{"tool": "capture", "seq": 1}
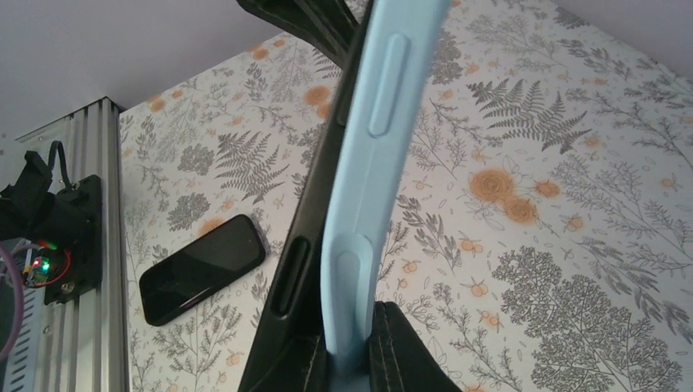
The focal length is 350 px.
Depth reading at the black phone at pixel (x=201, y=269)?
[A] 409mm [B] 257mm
[A] 409mm
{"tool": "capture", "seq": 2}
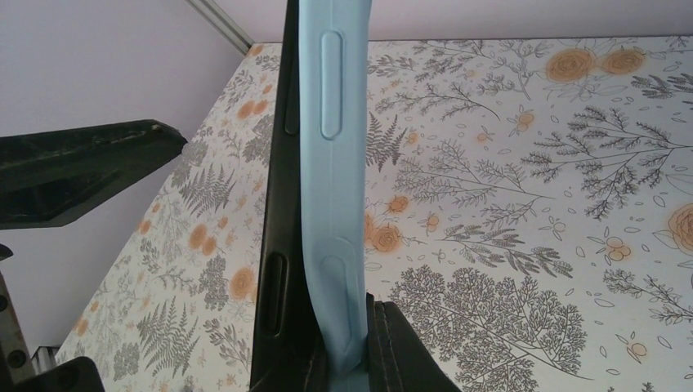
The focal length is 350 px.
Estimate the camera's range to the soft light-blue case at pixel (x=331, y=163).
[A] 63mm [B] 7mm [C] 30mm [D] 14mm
[A] 63mm
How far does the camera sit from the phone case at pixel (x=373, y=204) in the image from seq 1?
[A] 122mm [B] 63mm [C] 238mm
[B] 63mm
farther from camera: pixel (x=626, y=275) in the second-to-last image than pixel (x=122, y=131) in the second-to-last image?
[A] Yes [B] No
[B] No
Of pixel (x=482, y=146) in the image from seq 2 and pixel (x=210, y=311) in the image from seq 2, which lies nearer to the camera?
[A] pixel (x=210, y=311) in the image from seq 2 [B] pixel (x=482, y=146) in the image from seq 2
[B] pixel (x=482, y=146) in the image from seq 2
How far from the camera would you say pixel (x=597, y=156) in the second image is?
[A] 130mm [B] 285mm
[B] 285mm
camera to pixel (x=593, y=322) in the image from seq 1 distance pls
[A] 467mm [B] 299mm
[B] 299mm
